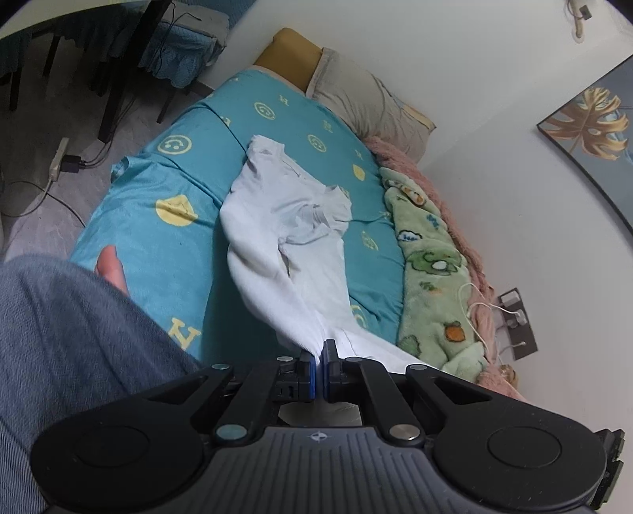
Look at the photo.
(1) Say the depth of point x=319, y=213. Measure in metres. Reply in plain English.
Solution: In this image, the depth of point x=319, y=213 is roughly 0.616 m.
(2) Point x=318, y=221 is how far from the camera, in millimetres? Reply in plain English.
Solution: Point x=318, y=221 appears at a camera distance of 613 mm.
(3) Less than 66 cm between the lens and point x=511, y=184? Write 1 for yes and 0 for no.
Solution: 0
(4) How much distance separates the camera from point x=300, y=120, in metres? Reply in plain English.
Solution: The distance from the camera to point x=300, y=120 is 0.904 m.
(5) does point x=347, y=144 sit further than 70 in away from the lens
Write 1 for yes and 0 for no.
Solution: 0
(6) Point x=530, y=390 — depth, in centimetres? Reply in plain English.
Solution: From the lens, point x=530, y=390 is about 71.3 cm away.
